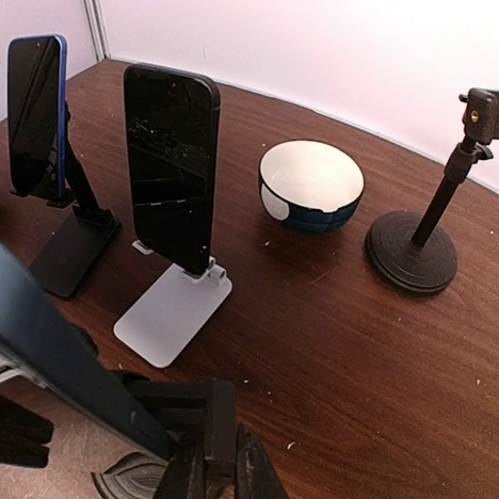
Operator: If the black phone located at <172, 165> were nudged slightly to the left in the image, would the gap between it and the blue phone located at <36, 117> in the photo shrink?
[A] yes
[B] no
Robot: [A]
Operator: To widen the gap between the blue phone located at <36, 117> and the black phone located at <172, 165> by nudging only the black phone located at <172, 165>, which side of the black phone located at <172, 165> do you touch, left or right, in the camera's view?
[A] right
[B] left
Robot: [B]
